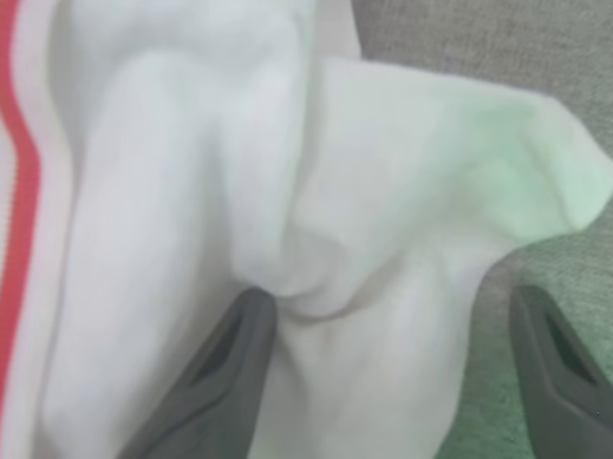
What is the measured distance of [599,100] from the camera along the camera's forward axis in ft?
0.36

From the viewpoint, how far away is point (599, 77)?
11.0 cm

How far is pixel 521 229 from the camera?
10.2 cm

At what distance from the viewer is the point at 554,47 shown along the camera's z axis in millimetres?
113

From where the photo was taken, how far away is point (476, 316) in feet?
0.35

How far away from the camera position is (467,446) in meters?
0.10

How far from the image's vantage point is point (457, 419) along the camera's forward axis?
105mm

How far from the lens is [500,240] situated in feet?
0.34
